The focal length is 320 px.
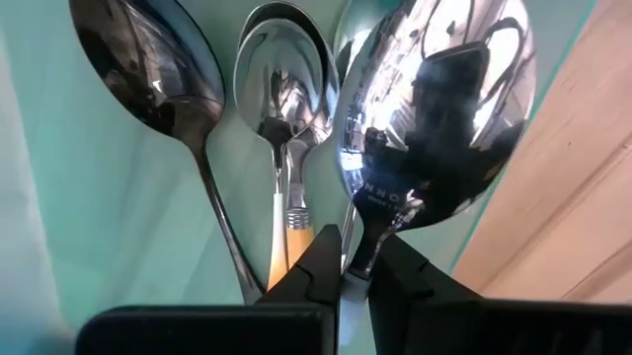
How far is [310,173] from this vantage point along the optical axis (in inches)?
6.21

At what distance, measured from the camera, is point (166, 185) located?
0.155m

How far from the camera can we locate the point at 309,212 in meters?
0.167

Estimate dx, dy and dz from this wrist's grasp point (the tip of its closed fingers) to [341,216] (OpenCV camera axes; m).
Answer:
(0.002, 0.000, 0.060)

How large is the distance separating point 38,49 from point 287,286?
137 millimetres

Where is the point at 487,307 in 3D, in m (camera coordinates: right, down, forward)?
(0.019, 0.014, 0.035)

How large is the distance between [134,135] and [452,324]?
14.7 cm

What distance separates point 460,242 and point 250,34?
0.154m

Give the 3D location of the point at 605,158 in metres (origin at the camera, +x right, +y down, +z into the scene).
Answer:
(0.148, -0.011, 0.163)

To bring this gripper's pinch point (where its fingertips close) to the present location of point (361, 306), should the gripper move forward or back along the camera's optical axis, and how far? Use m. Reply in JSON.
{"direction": "back", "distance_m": 0.021}

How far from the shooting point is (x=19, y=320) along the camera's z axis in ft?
0.593

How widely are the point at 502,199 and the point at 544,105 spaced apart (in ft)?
0.169

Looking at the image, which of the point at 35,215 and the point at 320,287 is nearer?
the point at 320,287

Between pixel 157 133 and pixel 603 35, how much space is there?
0.653 feet

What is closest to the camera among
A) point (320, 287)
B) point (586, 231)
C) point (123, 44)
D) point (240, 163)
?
point (320, 287)

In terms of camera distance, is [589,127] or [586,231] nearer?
[589,127]

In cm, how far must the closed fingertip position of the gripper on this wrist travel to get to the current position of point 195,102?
7.8

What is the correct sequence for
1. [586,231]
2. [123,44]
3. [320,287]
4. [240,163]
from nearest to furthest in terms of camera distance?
[320,287] < [123,44] < [240,163] < [586,231]

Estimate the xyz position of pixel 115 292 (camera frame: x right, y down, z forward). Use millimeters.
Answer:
(-119, 65, 185)

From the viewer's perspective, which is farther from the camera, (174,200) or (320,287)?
(174,200)

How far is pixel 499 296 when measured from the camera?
20.4 cm

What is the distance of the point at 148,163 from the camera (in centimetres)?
14.9

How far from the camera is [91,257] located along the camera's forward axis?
0.173m

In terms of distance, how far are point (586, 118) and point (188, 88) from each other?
18.1 centimetres

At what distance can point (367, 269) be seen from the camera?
0.082 meters

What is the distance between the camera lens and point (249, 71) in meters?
0.118

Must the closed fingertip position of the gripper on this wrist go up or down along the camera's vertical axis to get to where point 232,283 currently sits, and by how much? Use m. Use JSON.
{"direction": "down", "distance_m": 0.041}
